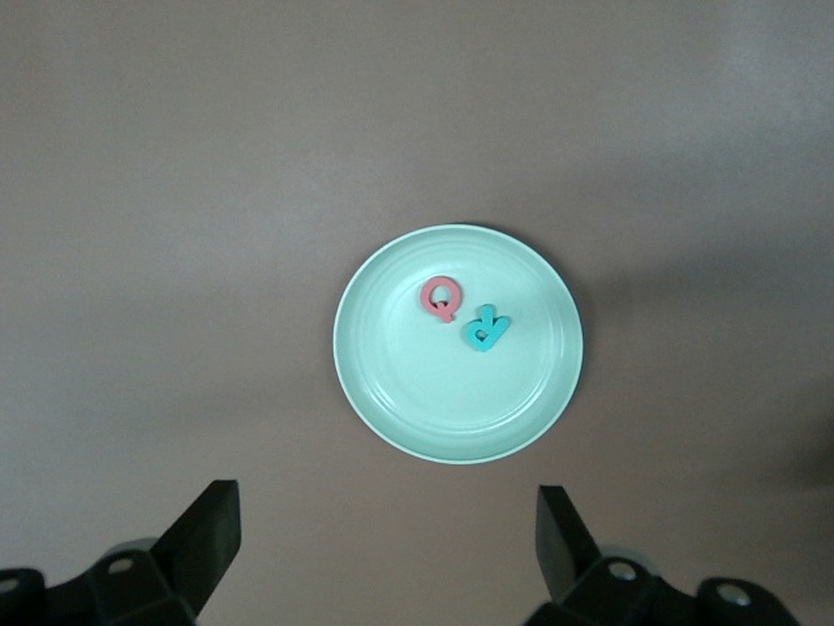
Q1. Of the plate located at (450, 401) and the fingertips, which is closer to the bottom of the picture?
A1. the fingertips

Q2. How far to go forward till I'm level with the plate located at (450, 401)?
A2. 27 centimetres

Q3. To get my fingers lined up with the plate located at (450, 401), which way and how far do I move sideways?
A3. 3 centimetres right

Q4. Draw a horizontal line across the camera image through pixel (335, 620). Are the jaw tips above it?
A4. yes

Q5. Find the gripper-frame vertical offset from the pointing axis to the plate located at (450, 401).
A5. 3 centimetres down

